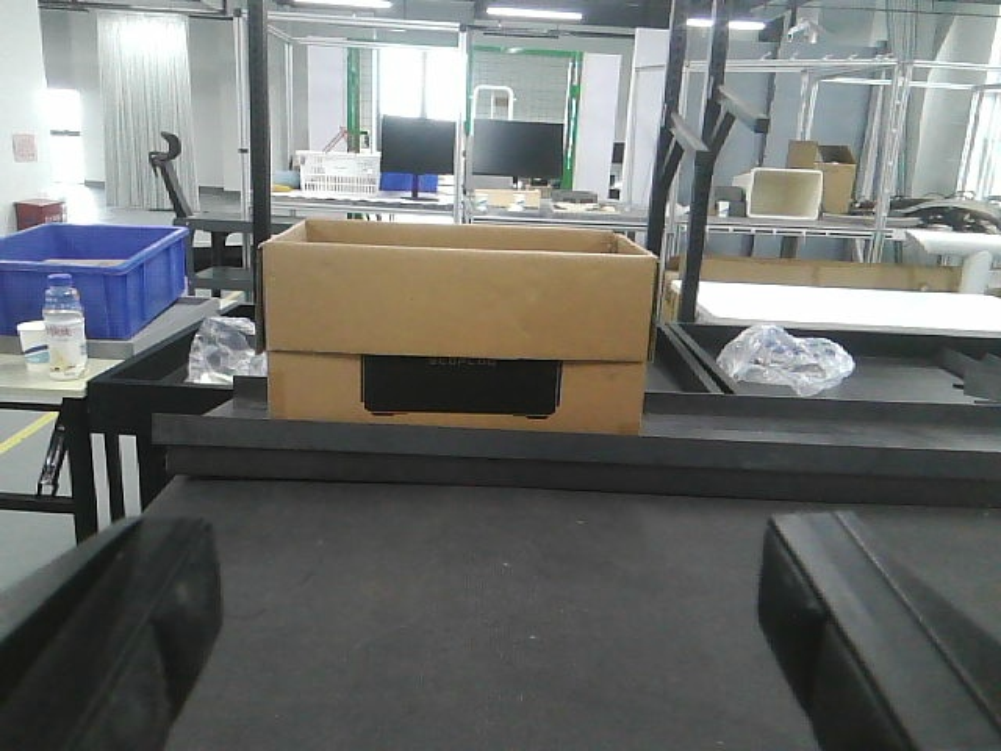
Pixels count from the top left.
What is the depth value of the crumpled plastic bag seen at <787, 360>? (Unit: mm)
About 1660 millimeters.

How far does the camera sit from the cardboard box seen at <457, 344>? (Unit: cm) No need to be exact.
About 89 centimeters.

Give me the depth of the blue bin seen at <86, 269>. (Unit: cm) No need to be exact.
About 145 centimeters.

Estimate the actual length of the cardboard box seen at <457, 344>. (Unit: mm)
About 437 millimeters.

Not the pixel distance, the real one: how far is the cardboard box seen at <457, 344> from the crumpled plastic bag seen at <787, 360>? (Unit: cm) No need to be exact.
About 102 centimeters.

